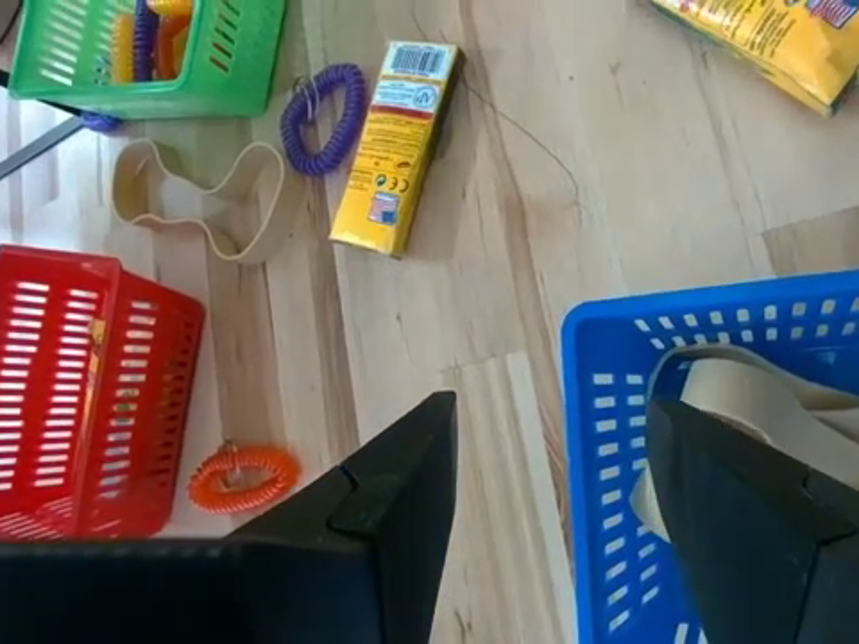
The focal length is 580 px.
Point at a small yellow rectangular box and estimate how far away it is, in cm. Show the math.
Location: (423, 63)
Edges: (365, 247), (427, 44)
Size in the image = √((427 − 365)² + (247 − 44)²) = 212 px
Actual size ≈ 9.4 cm
Depth = focal length × actual size ÷ size in the image = 580 × 9.4 ÷ 212 = 25.7 cm
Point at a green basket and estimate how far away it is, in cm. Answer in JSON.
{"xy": [59, 72], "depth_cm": 33.5}
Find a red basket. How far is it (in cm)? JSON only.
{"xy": [33, 414], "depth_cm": 32.8}
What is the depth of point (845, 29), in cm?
17.4
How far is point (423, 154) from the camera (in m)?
0.250
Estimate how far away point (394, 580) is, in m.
0.066
